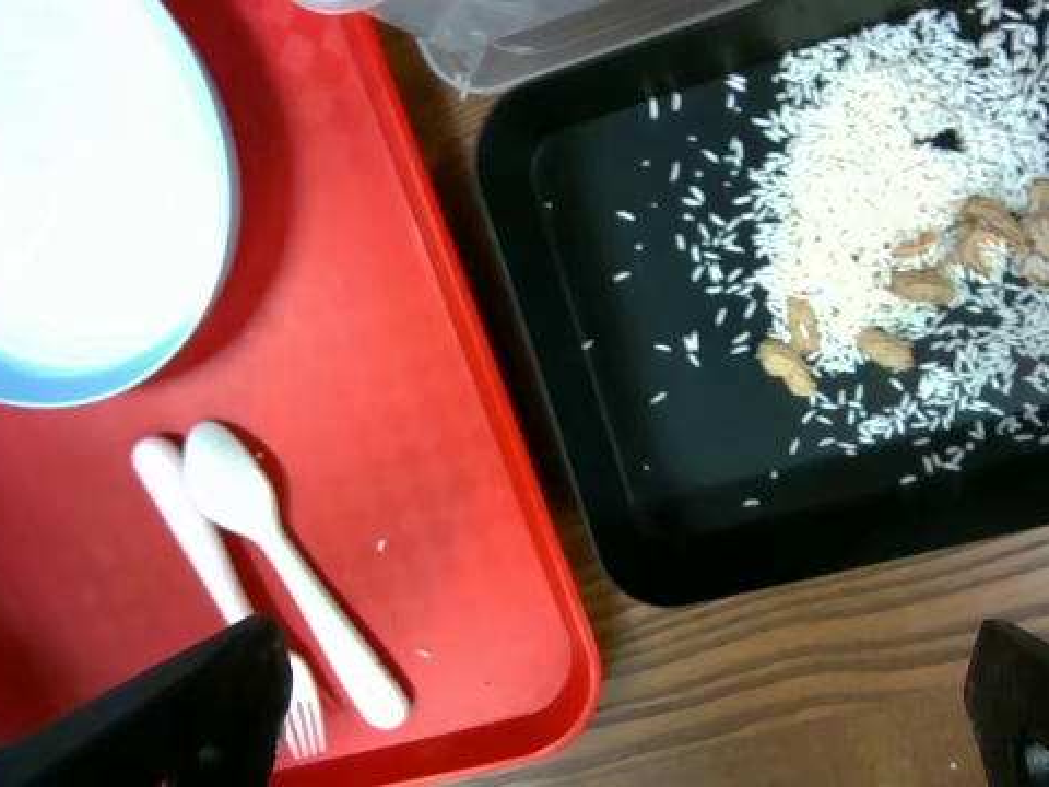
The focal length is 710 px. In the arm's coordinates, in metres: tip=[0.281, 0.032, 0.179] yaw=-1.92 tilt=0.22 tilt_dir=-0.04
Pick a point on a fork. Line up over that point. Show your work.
Fork: at (156, 451)
Where the gripper would land: (663, 379)
Gap right in the picture ≈ -0.215 m
Gap up in the picture ≈ -0.036 m
Picture right, in the arm's axes = (cos(yaw), sin(yaw)) = (cos(-1.92), sin(-1.92)) = (-0.342, -0.940)
Picture up, in the arm's axes = (-sin(yaw), cos(yaw)) = (0.940, -0.342)
Move = gap right × picture right + gap up × picture up = -0.215 × (-0.342, -0.940) + (-0.036) × (0.940, -0.342) = (0.040, 0.214) m
Target = tip + move = (0.281, 0.032) + (0.040, 0.214) = (0.321, 0.246) m
Distance to move = √(0.040² + 0.214²) = 0.218 m
Lined up already (within 0.02 m)? 0.218 ≥ 0.02, so no
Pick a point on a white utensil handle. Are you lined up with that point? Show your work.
White utensil handle: at (363, 676)
Where the gripper would land: (663, 379)
Gap right in the picture ≈ -0.131 m
Gap up in the picture ≈ -0.137 m
Picture right, in the arm's axes = (cos(yaw), sin(yaw)) = (cos(-1.92), sin(-1.92)) = (-0.342, -0.940)
Picture up, in the arm's axes = (-sin(yaw), cos(yaw)) = (0.940, -0.342)
Move = gap right × picture right + gap up × picture up = -0.131 × (-0.342, -0.940) + (-0.137) × (0.940, -0.342) = (-0.084, 0.170) m
Target = tip + move = (0.281, 0.032) + (-0.084, 0.170) = (0.197, 0.202) m
Distance to move = √((-0.084)² + 0.170²) = 0.190 m
Lined up (within 0.02 m)? 0.190 ≥ 0.02, so no
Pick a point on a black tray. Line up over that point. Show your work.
Black tray: at (669, 460)
Where the gripper would land: (663, 379)
Gap right in the picture ≈ 0.003 m
Gap up in the picture ≈ -0.033 m
Picture right, in the arm's axes = (cos(yaw), sin(yaw)) = (cos(-1.92), sin(-1.92)) = (-0.342, -0.940)
Picture up, in the arm's axes = (-sin(yaw), cos(yaw)) = (0.940, -0.342)
Move = gap right × picture right + gap up × picture up = 0.003 × (-0.342, -0.940) + (-0.033) × (0.940, -0.342) = (-0.032, 0.008) m
Target = tip + move = (0.281, 0.032) + (-0.032, 0.008) = (0.249, 0.040) m
Distance to move = √((-0.032)² + 0.008²) = 0.033 m
Lined up already (within 0.02 m)? 0.033 ≥ 0.02, so no
